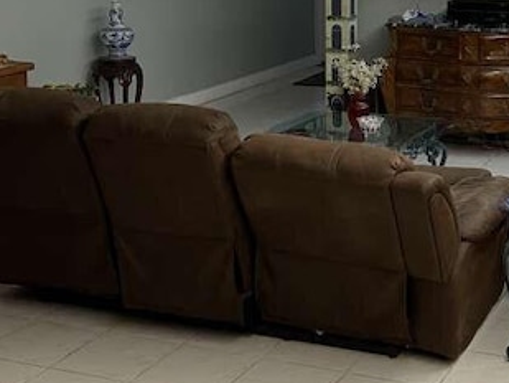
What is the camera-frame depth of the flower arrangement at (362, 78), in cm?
557.0
